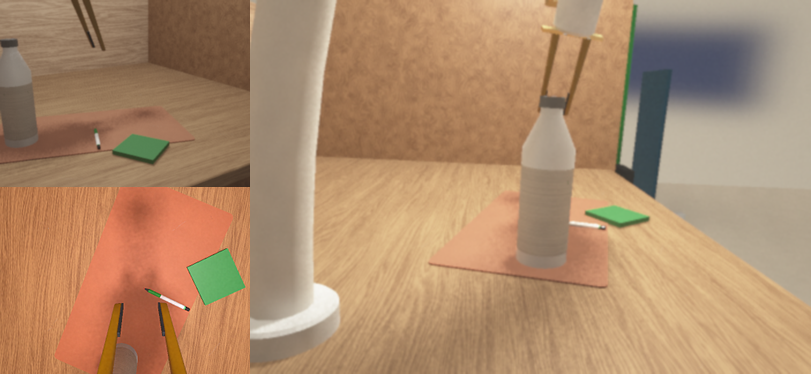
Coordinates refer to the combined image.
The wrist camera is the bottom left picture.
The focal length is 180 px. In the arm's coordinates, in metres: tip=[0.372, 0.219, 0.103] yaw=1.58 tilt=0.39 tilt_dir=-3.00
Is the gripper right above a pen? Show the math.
Pen: at (167, 299)
Spot straight below the gripper: (145, 279)
Gap right in the image ≈ 0.043 m
Gap up in the image ≈ -0.038 m
Image right, in the arm's axes = (cos(yaw), sin(yaw)) = (cos(1.58), sin(1.58)) = (-0.009, 1.000)
Image up, in the arm's axes = (-sin(yaw), cos(yaw)) = (-1.000, -0.009)
Move = gap right × image right + gap up × image up = 0.043 × (-0.009, 1.000) + (-0.038) × (-1.000, -0.009) = (0.038, 0.043) m
Target = tip + move = (0.372, 0.219) + (0.038, 0.043) = (0.410, 0.262) m
Distance to move = √(0.038² + 0.043²) = 0.057 m
Lined up (within 0.02 m)? 0.057 ≥ 0.02, so no
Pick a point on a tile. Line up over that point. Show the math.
Tile: at (216, 276)
Spot straight below the gripper: (145, 279)
Gap right in the image ≈ 0.131 m
Gap up in the image ≈ 0.005 m
Image right, in the arm's axes = (cos(yaw), sin(yaw)) = (cos(1.58), sin(1.58)) = (-0.009, 1.000)
Image up, in the arm's axes = (-sin(yaw), cos(yaw)) = (-1.000, -0.009)
Move = gap right × image right + gap up × image up = 0.131 × (-0.009, 1.000) + 0.005 × (-1.000, -0.009) = (-0.006, 0.131) m
Target = tip + move = (0.372, 0.219) + (-0.006, 0.131) = (0.366, 0.350) m
Distance to move = √((-0.006)² + 0.131²) = 0.131 m
Lined up before the move (within 0.02 m)? 0.131 ≥ 0.02, so no
